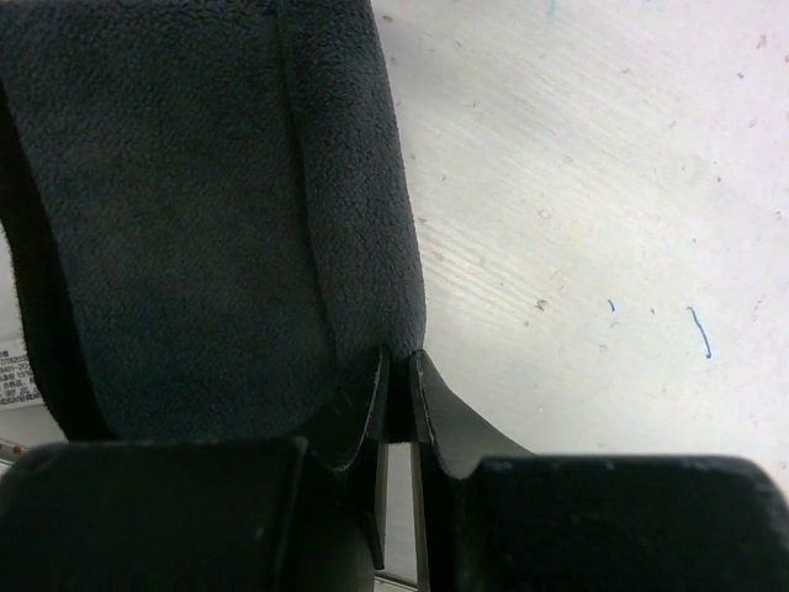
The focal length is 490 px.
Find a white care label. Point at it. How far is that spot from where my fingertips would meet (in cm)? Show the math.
Where the fingertips would meet: at (399, 362), depth ≈ 14.9 cm
White care label: at (17, 387), depth ≈ 15.4 cm
Forward = object depth − fingertip depth = 15.4 − 14.9 = 0.5 cm
Right of the fingertips ≈ -12.3 cm
Down from the fingertips ≈ 0.9 cm
Total distance = √(forward² + right² + down²) = √(0.5² + (-12.3)² + 0.9²) = 12.3 cm
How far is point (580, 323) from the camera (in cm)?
19.4
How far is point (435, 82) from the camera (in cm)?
18.4
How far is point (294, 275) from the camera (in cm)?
16.2
